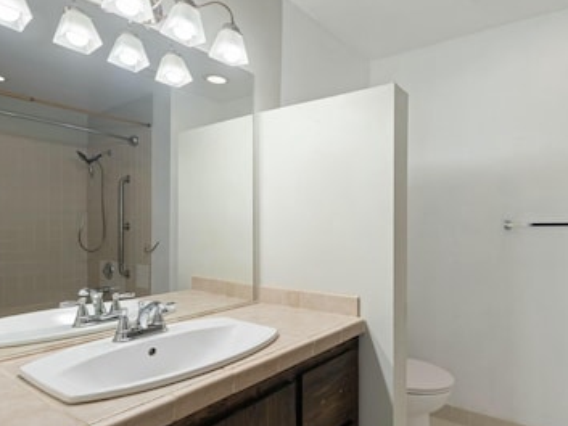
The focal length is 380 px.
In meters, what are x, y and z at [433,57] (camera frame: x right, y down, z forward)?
(0.93, -0.94, 2.23)

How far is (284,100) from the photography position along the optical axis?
1.94 metres

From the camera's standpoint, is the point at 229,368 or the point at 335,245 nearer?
the point at 229,368

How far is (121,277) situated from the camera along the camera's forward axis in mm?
1406

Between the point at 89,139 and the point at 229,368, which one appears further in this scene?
the point at 89,139

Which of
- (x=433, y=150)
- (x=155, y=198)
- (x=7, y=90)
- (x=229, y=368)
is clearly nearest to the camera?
(x=229, y=368)

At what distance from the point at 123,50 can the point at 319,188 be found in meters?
0.79

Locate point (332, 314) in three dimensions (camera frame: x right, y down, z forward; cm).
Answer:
(20, 39, 142)

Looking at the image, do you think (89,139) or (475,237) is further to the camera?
(475,237)

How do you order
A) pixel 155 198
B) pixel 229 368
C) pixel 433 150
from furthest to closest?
pixel 433 150
pixel 155 198
pixel 229 368

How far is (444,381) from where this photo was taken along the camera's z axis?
161 cm

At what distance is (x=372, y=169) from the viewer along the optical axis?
1.35 m

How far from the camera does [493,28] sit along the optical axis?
1.98 metres

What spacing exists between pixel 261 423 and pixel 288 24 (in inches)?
71.3

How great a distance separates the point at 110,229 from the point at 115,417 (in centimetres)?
75

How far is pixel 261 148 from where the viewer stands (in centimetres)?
176

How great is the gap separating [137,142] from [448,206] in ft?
5.23

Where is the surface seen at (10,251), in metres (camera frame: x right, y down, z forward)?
(-0.68, 0.11, 1.19)

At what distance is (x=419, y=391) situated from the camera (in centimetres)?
156

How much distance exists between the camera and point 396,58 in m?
2.41

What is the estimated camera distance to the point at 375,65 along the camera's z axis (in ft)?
8.25

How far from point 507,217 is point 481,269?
0.32 metres

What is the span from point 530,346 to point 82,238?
2.03 metres
